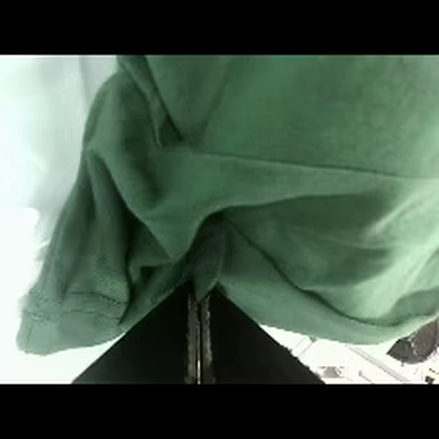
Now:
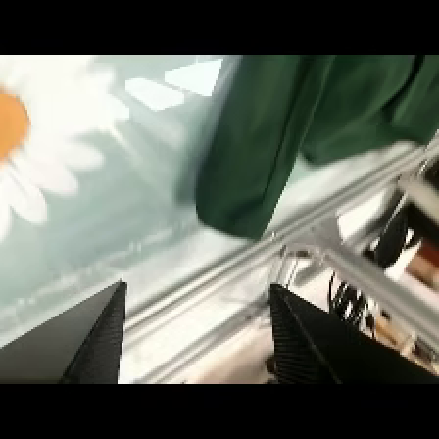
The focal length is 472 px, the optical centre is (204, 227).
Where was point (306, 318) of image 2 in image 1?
on the gripper
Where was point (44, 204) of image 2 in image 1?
out of view
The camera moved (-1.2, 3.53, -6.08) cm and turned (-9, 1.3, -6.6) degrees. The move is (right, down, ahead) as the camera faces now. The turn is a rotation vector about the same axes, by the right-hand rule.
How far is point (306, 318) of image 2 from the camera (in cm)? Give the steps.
Match in image 1: it moves with the camera, so can't triangulate
Depth by eye ≈ 9.6 cm
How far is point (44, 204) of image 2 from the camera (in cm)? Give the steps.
Match in image 1: out of view, so can't triangulate
Depth by eye ≈ 22.0 cm
